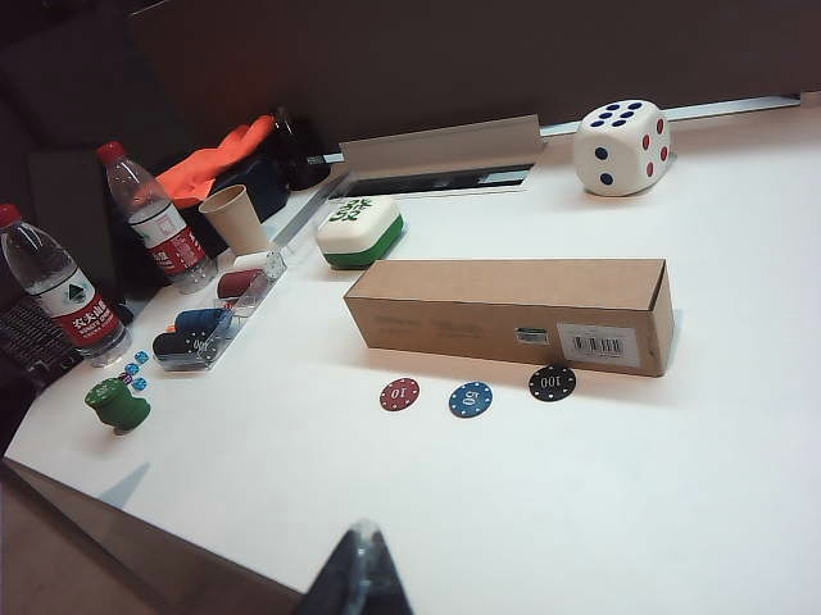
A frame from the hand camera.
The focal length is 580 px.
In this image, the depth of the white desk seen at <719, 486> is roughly 36.8cm.
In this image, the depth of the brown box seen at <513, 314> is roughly 48.2cm.
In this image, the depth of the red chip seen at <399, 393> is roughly 53.8cm.
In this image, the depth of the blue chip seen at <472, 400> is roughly 49.9cm.
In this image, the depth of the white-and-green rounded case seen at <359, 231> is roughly 71.4cm.
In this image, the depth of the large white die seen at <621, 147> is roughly 63.0cm.
